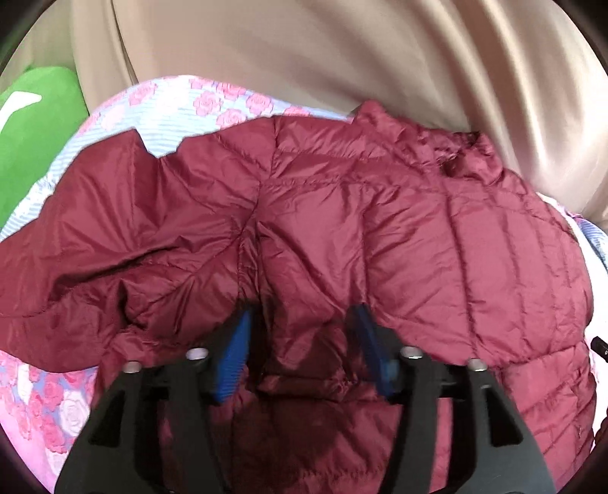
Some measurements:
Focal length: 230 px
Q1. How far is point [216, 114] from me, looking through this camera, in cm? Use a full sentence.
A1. Relative to the camera, point [216, 114] sits at a depth of 21.5cm.

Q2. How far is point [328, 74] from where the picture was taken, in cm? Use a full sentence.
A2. In camera coordinates, point [328, 74] has a depth of 21.9cm.

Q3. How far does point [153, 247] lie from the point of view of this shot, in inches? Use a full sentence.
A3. Point [153, 247] is at a depth of 4.4in.

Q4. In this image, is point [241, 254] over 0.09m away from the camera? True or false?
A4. True.

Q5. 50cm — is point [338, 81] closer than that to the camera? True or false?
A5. True.

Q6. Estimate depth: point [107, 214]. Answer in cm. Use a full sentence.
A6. The depth of point [107, 214] is 10.6cm.

